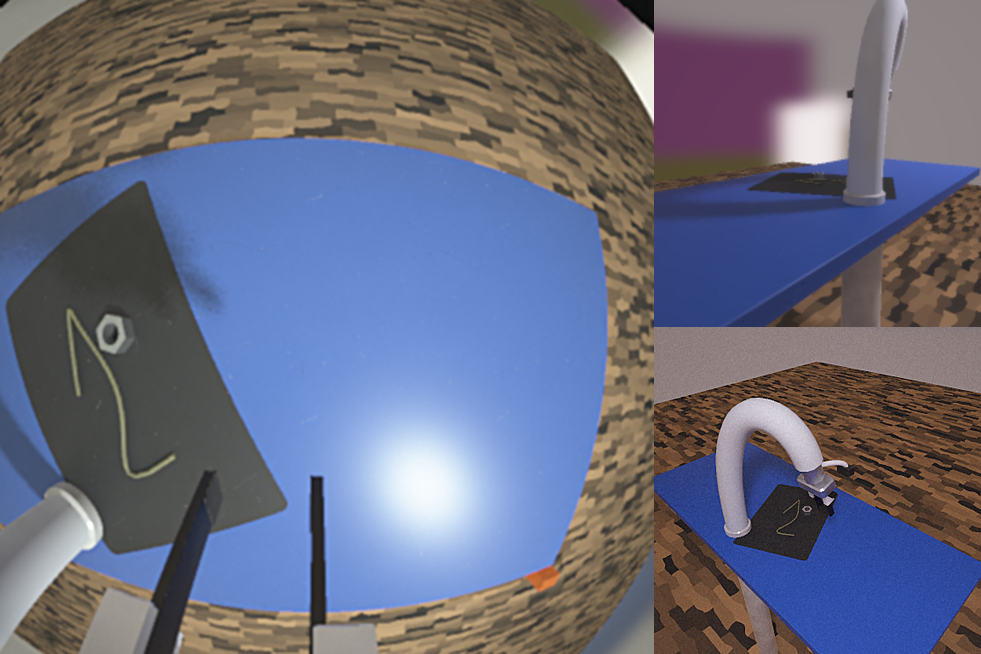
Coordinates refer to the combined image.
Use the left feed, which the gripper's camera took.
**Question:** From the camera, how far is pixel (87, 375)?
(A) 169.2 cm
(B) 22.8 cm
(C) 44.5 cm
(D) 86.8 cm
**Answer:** (B) 22.8 cm

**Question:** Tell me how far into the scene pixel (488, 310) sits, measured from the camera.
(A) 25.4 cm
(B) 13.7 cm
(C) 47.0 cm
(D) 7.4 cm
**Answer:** (A) 25.4 cm

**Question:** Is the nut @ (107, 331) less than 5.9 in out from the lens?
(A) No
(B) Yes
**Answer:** (A) No

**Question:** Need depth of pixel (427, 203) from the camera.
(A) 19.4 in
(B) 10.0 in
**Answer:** (B) 10.0 in

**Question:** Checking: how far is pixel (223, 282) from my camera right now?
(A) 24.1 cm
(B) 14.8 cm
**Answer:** (A) 24.1 cm

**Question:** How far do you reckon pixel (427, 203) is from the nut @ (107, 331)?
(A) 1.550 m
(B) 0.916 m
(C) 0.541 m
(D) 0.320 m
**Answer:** (D) 0.320 m

